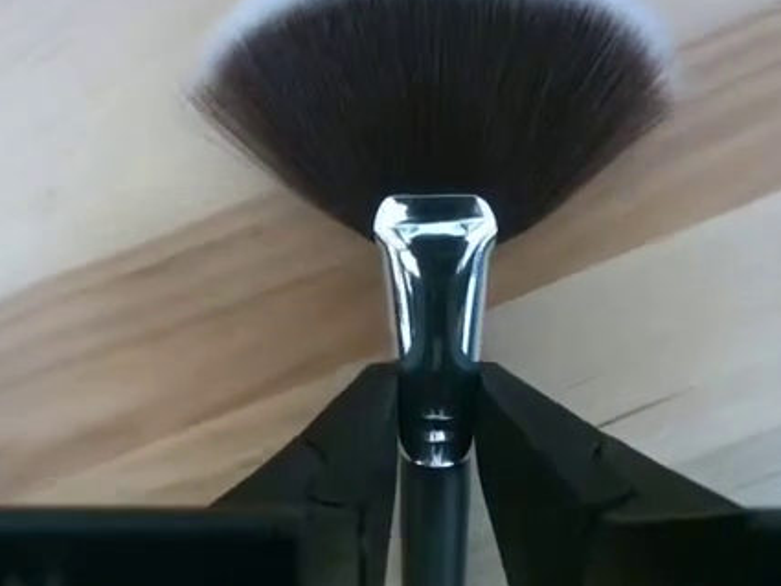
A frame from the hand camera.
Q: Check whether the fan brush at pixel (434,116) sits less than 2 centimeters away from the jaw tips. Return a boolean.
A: False
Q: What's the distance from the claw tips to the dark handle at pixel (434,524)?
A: Close to 2.3 centimeters.
